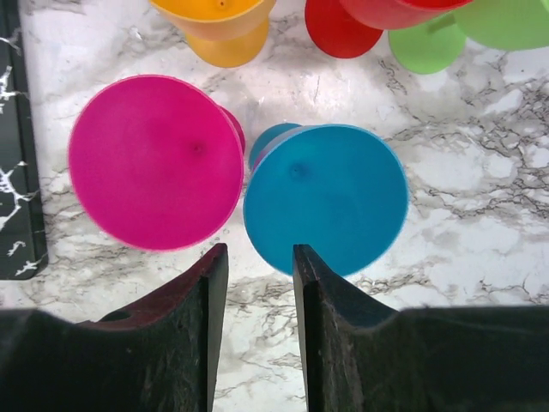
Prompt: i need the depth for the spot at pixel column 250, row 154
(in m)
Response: 0.326m

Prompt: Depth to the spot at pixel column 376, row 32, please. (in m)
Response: 0.302m

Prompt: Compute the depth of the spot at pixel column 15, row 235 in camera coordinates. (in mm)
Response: 307mm

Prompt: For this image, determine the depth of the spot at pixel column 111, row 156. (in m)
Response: 0.172m

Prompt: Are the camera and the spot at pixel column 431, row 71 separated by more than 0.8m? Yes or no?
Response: no

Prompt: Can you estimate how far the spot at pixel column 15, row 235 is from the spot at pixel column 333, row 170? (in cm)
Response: 29.9cm

